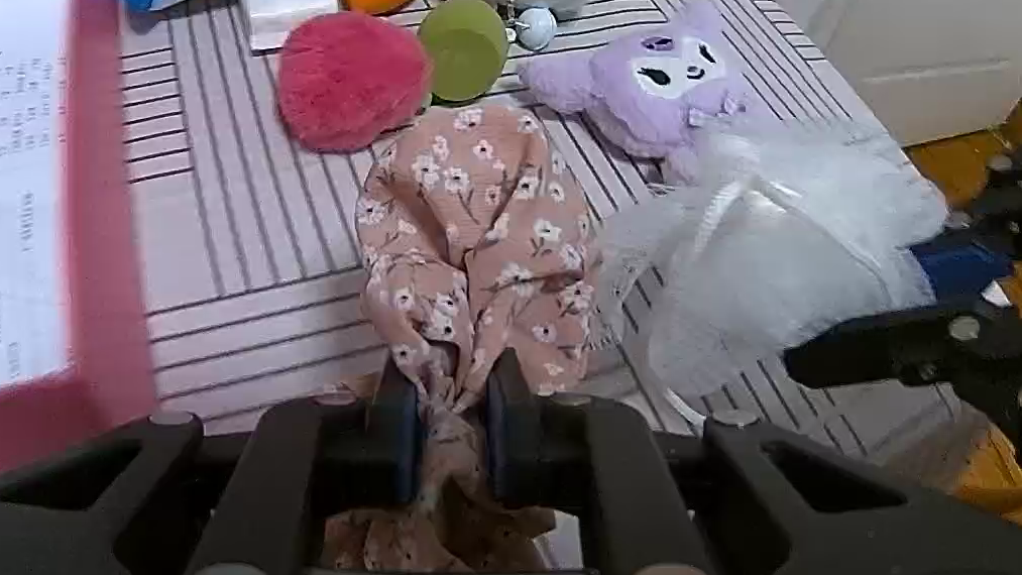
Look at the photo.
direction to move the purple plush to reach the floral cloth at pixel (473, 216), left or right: left
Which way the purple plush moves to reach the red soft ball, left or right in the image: left.
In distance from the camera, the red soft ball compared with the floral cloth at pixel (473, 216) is farther.
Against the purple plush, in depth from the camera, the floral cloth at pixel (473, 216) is closer.
